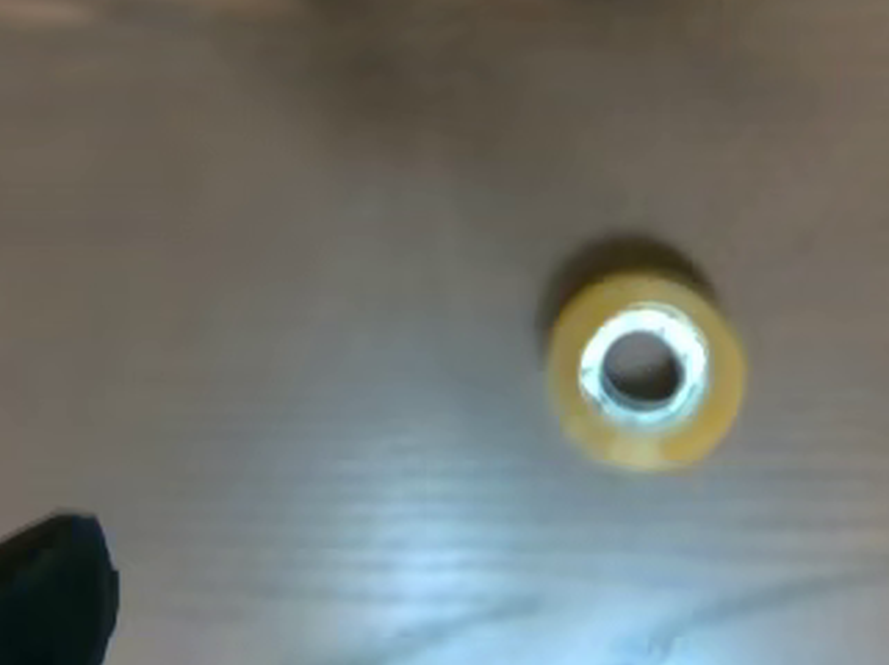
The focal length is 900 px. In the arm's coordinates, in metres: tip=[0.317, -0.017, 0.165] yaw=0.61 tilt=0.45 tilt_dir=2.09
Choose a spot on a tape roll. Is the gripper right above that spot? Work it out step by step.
Tape roll: pixel (660, 430)
Going straight down, the gripper lands at: (488, 357)
Offset right in the image: about 0.048 m
Offset up in the image: about -0.018 m
Image right, in the arm's axes = (cos(yaw), sin(yaw)) = (cos(0.61), sin(0.61)) = (0.820, 0.573)
Image up, in the arm's axes = (-sin(yaw), cos(yaw)) = (-0.573, 0.820)
Move = offset right * image right + offset up * image up = 0.048 * (0.820, 0.573) + (-0.018) * (-0.573, 0.820) = (0.050, 0.013) m
New position = tip + move = (0.317, -0.017) + (0.050, 0.013) = (0.367, -0.004) m
Length of the move = sqrt(0.050^2 + 0.013^2) = 0.052 m
Lined up (within 0.02 m)? 0.052 >= 0.02, so no
